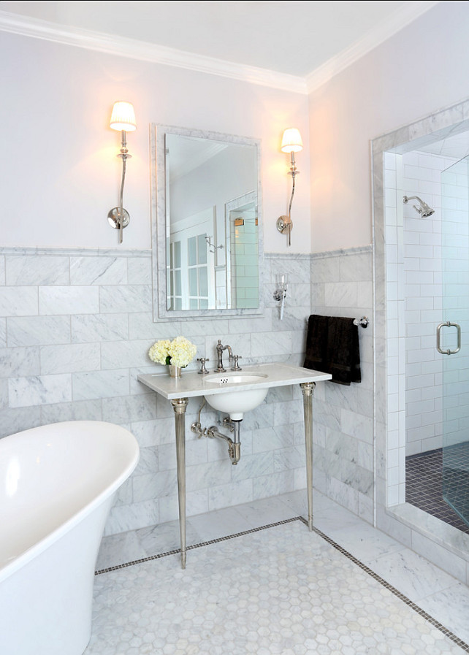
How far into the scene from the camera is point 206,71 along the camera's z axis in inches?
113

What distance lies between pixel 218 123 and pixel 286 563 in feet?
8.37

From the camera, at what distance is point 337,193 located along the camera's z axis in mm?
2980

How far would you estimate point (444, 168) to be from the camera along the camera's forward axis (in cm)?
380

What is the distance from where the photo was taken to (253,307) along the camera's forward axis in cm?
305

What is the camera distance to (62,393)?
2.59 m

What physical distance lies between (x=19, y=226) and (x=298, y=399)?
2044 mm

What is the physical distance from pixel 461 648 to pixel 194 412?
1732mm

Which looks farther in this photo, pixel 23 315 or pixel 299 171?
pixel 299 171

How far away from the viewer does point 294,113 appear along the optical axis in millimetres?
3174

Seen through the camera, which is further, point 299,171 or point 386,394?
point 299,171

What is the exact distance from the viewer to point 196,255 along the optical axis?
111 inches

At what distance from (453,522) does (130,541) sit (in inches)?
69.8

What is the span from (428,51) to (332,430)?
2189 millimetres

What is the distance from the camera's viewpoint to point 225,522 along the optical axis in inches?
112

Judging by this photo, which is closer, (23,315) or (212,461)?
(23,315)

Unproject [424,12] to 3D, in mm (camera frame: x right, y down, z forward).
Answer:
(906, -1503, 2248)

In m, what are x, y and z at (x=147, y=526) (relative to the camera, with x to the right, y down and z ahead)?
(-0.51, 1.18, 2.80)

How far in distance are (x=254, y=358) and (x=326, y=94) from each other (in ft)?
5.77

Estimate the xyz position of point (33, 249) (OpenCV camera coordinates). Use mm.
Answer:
(-1060, -412, 2486)

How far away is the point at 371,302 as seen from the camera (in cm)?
270
